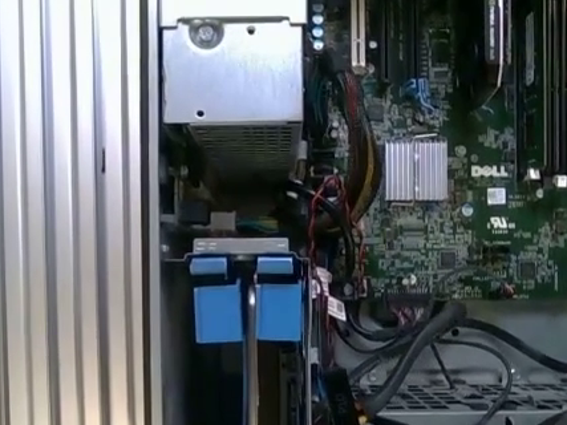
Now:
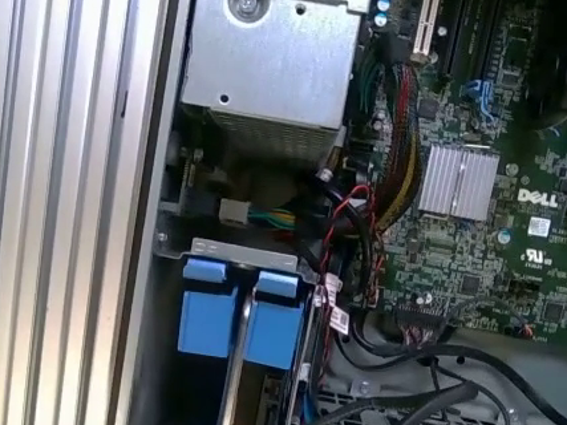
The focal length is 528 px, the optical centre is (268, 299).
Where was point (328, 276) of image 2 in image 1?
[318, 269]
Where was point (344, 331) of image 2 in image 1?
[342, 318]
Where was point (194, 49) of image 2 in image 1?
[167, 77]
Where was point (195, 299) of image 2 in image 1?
[205, 292]
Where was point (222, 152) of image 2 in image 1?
[203, 172]
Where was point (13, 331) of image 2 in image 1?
[31, 388]
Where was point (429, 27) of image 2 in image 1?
[361, 43]
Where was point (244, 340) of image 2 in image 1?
[255, 324]
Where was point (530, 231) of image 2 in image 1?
[489, 201]
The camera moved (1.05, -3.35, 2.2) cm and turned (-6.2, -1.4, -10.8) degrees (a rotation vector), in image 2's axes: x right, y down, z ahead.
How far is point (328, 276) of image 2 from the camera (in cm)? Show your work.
In image 1: (318, 269)
Lens distortion: small
With the camera's turn undone = (318, 269) rotated by (6.2, 1.4, 10.8) degrees = (342, 223)
Shift in y = 223 − 276 = -53 px
Pixels from centre = 223 − 299 = -76 px
Depth = (focal length × move down − pixels from centre × move ahead) / shift = (528 × (-3.35) − (-76) × 2.2) / (-53) = (-1768.8 − (-167.2)) / (-53) = -1601.6 / (-53) = 30.2 cm
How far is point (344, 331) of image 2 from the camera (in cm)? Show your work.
In image 1: (342, 318)
Lens distortion: small
With the camera's turn undone = (342, 318) rotated by (6.2, 1.4, 10.8) degrees = (356, 276)
Shift in y = 276 − 331 = -55 px
Pixels from centre = 276 − 299 = -23 px
Depth = (focal length × move down − pixels from centre × move ahead) / shift = (528 × (-3.35) − (-23) × 2.2) / (-55) = (-1768.8 − (-50.6)) / (-55) = -1718.2 / (-55) = 31.2 cm
